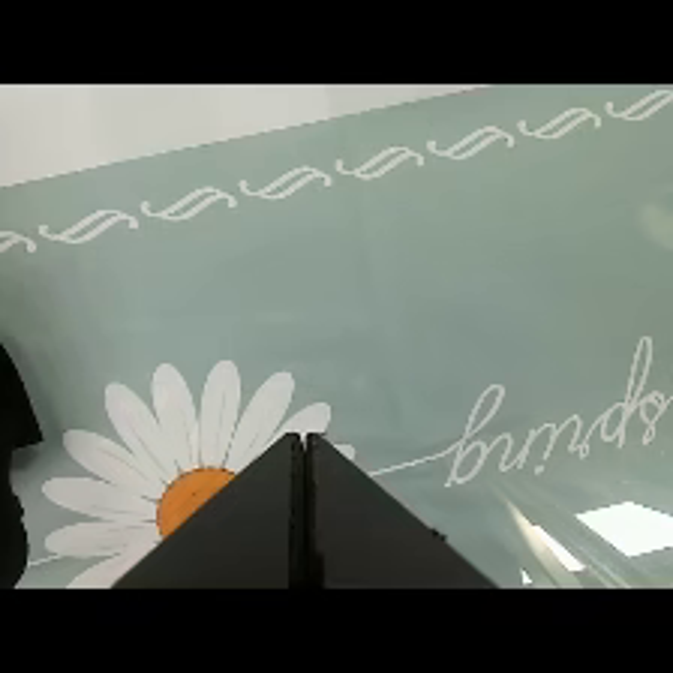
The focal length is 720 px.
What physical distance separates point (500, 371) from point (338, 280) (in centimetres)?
7.3

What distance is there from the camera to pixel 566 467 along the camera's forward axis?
0.292 metres

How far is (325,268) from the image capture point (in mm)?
262

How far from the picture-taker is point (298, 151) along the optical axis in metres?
0.253

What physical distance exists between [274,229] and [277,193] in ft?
0.041

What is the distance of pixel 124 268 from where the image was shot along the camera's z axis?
25.1 cm

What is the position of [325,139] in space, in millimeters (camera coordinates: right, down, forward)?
(4, -73, 254)

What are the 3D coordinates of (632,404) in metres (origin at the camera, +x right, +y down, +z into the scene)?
(0.129, 0.023, 0.291)

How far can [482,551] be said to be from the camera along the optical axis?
0.293 m

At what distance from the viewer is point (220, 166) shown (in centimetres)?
25.0

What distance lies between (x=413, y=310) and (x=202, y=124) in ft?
0.329

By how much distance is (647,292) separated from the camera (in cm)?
28.3

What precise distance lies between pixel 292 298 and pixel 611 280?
0.125m

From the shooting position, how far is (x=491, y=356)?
0.912 ft

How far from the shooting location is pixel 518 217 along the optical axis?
0.270 metres

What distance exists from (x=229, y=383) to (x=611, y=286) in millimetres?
152

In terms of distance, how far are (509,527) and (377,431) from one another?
71 mm

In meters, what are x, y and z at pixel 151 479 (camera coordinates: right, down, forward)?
(-0.060, 0.048, 0.266)
